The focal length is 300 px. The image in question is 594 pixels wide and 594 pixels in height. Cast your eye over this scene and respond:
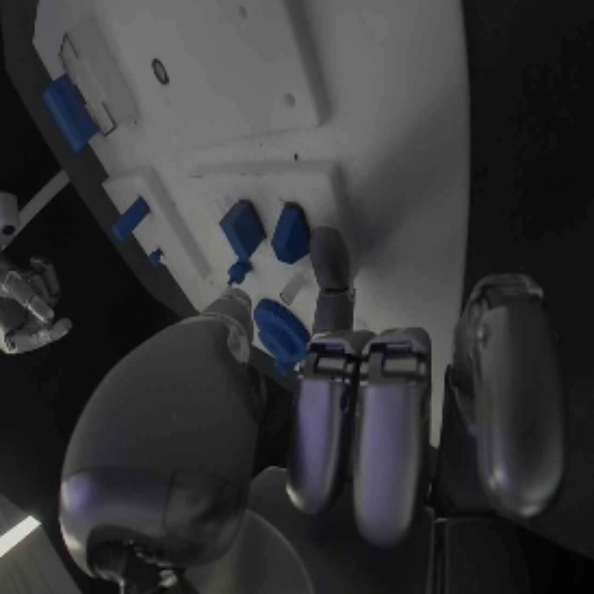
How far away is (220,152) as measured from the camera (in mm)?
163

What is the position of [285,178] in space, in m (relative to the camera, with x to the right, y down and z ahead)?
(-0.005, -0.043, 0.132)

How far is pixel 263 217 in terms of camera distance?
6.44 inches

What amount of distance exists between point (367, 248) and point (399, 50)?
77 mm

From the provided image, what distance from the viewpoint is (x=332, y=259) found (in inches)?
5.20

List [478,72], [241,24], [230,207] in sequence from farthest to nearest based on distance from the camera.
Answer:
1. [230,207]
2. [241,24]
3. [478,72]

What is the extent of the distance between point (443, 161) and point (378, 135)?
0.024 m

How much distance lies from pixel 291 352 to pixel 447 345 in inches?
5.60

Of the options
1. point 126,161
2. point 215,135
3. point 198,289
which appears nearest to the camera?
point 215,135

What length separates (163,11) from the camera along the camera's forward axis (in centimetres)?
10.3

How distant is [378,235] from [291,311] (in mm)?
118

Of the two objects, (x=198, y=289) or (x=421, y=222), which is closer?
(x=421, y=222)

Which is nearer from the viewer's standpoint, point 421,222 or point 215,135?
point 421,222

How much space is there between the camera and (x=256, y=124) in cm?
12.1

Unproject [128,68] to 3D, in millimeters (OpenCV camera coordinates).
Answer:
(-106, -119, 151)

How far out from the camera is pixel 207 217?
0.763 ft

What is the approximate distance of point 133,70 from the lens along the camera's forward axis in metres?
0.143

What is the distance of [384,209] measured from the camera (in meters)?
0.121

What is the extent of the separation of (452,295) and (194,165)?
170 millimetres

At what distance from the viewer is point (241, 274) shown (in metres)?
0.225

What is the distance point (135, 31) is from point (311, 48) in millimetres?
105

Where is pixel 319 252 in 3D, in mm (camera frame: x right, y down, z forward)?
(10, -16, 133)

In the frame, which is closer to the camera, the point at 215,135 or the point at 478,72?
the point at 478,72
